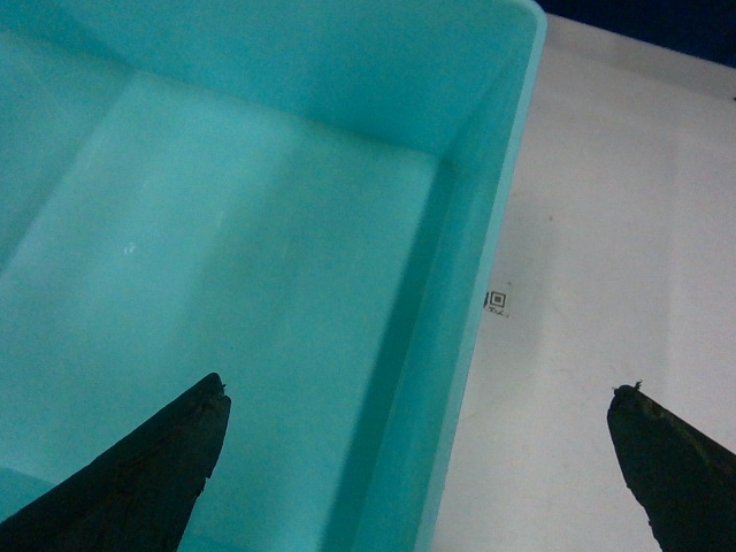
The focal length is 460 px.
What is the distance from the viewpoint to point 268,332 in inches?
9.21

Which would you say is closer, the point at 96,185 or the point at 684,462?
the point at 684,462

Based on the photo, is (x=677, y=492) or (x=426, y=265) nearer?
(x=677, y=492)

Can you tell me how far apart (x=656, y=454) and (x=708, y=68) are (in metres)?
0.373

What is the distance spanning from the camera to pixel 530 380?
0.783 feet

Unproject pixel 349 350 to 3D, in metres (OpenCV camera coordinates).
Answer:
(-0.014, 0.032, 0.234)

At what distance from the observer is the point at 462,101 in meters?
0.236

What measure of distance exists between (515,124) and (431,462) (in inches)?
4.42

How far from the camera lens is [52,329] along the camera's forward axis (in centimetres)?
22.5

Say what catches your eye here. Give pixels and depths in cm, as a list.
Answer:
- small square marker [497, 304]: 25.4 cm

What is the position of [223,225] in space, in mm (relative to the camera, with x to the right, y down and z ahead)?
(-84, -33, 253)

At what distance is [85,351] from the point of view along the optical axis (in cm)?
22.3

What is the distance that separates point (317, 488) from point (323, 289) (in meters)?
0.097

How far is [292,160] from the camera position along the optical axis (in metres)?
0.272

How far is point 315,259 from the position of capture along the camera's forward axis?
0.824 ft

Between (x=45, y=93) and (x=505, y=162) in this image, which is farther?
(x=45, y=93)

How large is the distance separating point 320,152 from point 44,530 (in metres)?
0.243

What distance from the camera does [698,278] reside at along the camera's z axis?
0.891 ft
